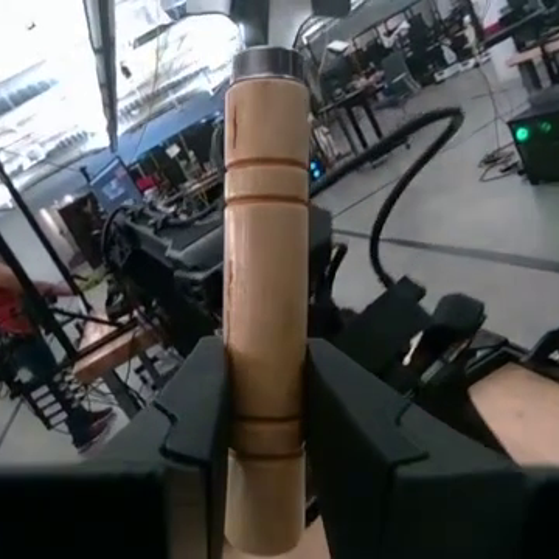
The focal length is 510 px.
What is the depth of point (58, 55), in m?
4.793
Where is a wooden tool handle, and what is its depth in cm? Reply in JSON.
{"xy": [264, 280], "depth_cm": 9.4}
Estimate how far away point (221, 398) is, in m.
0.077
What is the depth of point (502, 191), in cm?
376.9
